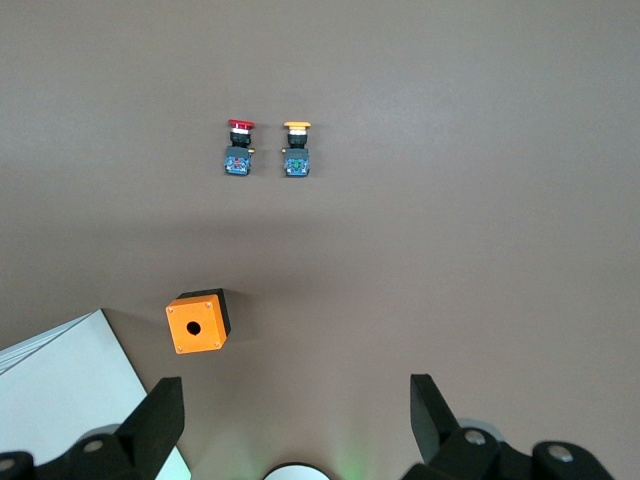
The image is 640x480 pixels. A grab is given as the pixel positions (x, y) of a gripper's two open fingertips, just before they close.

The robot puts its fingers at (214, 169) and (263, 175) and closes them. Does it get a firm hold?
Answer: Yes

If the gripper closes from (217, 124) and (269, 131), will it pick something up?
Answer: Yes

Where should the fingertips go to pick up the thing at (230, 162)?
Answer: [[223, 145], [262, 150]]

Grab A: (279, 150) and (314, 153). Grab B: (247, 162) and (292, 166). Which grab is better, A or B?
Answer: A

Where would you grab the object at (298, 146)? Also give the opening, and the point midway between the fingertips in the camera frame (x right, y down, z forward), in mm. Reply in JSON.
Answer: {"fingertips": [[278, 148], [315, 151]], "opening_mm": 55, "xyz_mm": [-38, -137, 578]}

